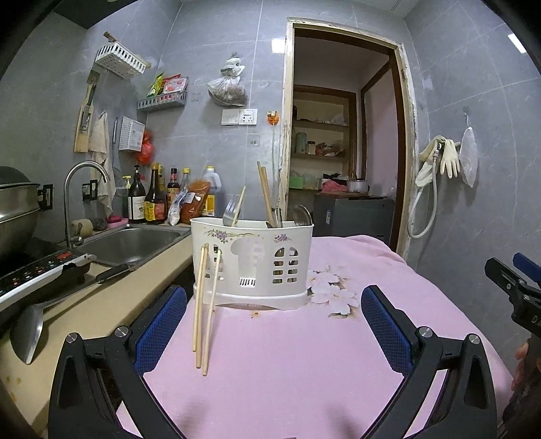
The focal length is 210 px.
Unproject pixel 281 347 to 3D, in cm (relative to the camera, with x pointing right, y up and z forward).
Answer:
(1.1, -14.3, 21.7)

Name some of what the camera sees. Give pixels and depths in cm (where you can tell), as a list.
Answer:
- doorway (342, 134): 216.0 cm
- induction cooker (37, 270)
- counter (101, 304): 23.1 cm
- pink cloth-covered table (287, 371): 18.0 cm
- white utensil holder (252, 261): 28.6 cm
- ladle (26, 334)

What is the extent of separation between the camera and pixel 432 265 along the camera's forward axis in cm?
86.1

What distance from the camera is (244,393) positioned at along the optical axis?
0.147 metres

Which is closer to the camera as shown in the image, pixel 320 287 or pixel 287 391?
pixel 287 391

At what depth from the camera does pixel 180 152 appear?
93.2 cm

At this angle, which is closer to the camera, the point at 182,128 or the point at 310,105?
the point at 182,128

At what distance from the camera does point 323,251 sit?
0.574 metres

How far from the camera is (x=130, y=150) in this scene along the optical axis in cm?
76.5

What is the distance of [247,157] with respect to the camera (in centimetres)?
93.7

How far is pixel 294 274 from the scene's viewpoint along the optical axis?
11.87 inches

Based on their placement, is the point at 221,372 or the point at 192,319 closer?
the point at 221,372

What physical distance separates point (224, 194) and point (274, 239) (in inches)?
29.46

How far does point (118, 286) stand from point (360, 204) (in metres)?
1.395

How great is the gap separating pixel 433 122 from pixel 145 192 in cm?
156.0

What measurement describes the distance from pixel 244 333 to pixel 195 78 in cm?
117.3

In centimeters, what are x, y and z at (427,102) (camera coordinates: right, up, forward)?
(92.7, 74.6, 79.4)

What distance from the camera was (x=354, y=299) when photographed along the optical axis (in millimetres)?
334
